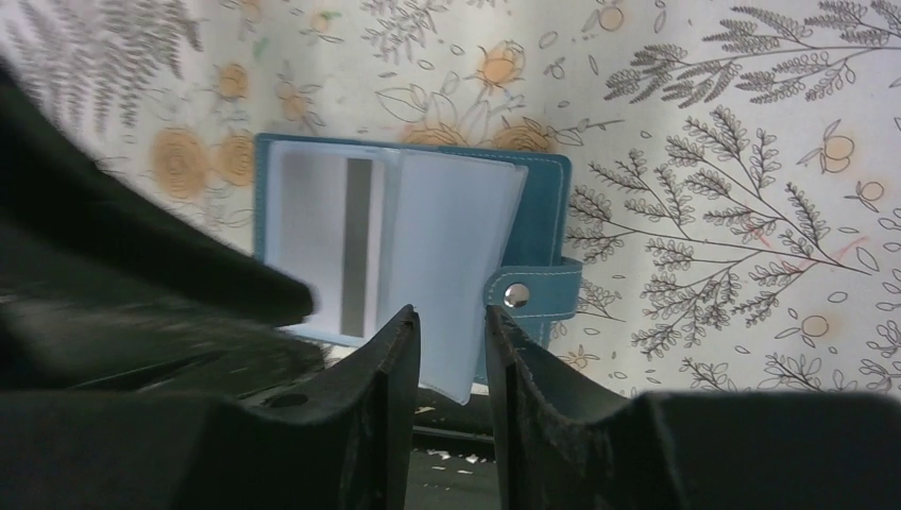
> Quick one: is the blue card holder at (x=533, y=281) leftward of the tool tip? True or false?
False
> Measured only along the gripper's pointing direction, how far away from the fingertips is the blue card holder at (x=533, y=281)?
23 millimeters in the pointing direction.
